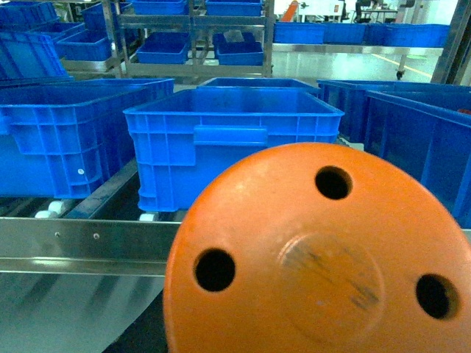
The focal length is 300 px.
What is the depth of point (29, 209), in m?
0.53
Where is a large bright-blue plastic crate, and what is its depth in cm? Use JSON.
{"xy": [190, 134], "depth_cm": 42.3}
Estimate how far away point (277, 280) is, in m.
0.07
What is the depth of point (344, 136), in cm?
92.0
